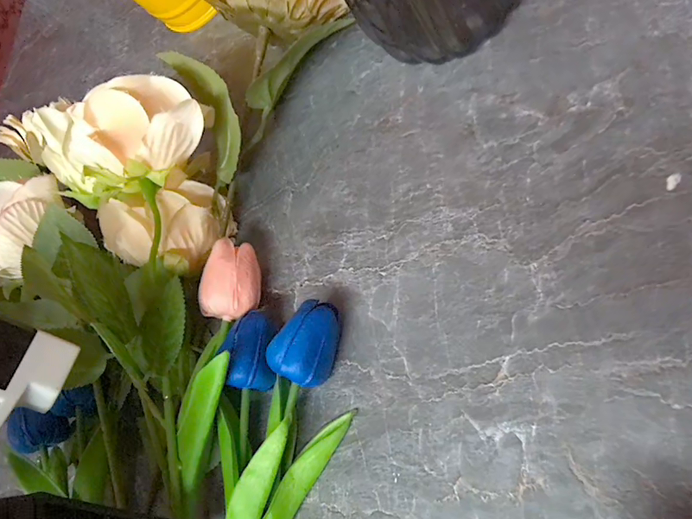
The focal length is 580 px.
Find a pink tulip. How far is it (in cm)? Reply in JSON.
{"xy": [227, 294], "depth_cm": 33.6}
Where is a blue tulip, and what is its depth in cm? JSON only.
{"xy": [302, 351], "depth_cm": 30.0}
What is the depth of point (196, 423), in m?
0.314
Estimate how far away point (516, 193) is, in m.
0.292
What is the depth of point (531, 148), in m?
0.293
